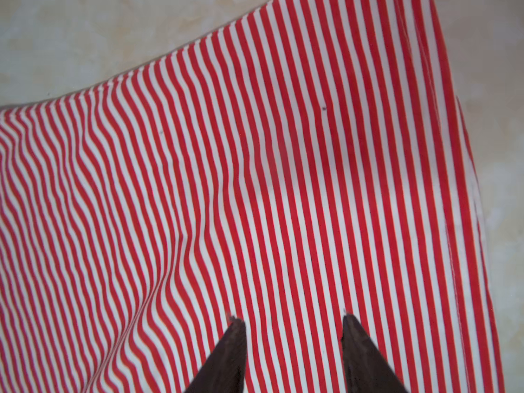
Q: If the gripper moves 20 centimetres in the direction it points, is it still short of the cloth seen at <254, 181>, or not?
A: no
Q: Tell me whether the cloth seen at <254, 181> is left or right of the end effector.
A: Hmm, left.
